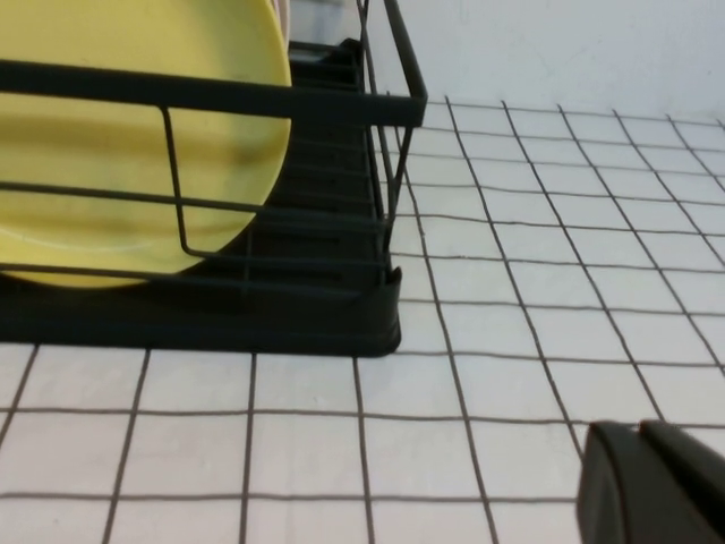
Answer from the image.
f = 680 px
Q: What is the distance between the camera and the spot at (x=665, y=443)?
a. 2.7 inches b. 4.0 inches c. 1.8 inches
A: b
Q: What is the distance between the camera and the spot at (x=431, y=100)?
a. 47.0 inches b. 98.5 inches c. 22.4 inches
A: c
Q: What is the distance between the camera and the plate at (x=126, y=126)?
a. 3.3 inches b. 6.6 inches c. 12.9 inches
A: c
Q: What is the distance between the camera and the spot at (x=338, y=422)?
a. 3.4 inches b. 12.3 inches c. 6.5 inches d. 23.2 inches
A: b
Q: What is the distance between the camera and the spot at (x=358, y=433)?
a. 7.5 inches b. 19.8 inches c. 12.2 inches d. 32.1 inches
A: c
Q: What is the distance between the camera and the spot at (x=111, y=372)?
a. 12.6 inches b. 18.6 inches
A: a
